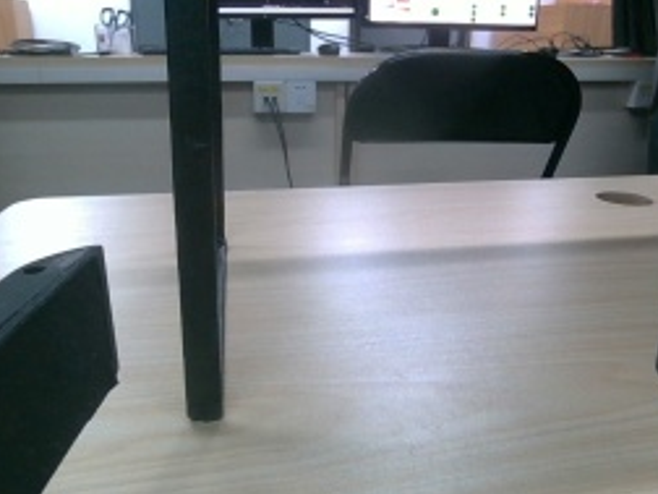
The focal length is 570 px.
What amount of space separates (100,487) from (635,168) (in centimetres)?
194.8

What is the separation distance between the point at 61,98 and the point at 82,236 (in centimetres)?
117.6

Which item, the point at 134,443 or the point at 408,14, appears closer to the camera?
the point at 134,443

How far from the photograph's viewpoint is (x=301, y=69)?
152.3 centimetres

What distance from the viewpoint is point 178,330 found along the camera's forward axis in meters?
0.289

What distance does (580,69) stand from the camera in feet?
5.499

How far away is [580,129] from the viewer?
175.0 centimetres

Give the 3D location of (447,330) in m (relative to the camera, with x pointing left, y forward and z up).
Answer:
(-0.060, 0.290, -0.042)

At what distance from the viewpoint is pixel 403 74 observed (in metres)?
0.998

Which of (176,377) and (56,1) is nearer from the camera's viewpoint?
(176,377)

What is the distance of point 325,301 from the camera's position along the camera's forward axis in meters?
0.320

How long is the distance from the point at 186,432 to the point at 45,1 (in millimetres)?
3830

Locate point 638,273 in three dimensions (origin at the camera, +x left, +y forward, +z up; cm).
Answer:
(-19.6, 36.0, -1.6)

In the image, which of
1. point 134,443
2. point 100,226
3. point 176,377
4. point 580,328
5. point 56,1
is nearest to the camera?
point 134,443

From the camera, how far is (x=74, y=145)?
4.831 feet

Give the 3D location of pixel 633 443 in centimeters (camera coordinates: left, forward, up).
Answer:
(-11.1, 20.9, -7.1)

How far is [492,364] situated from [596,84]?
169.8 cm

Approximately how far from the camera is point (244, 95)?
1.521 m

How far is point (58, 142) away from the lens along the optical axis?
4.803 ft

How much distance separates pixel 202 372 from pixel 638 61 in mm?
1821

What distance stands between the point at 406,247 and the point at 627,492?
23.2cm

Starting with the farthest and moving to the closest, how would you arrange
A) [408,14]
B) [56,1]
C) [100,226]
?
[56,1] > [408,14] > [100,226]
